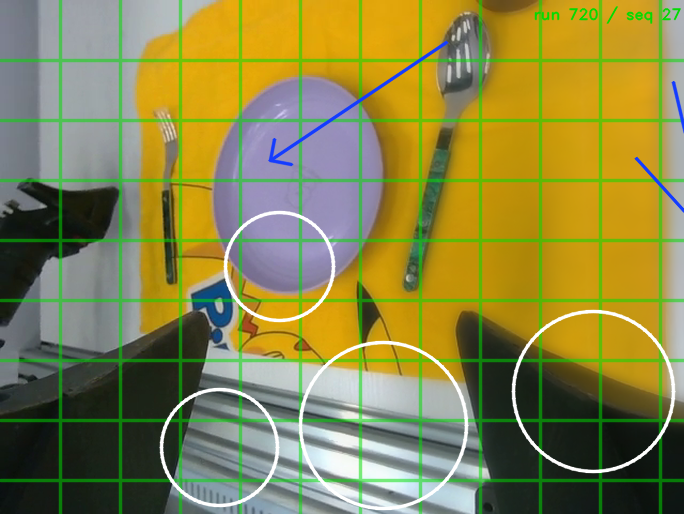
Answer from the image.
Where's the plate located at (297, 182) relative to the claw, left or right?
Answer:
left
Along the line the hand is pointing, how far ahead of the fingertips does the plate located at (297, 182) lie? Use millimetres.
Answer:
239
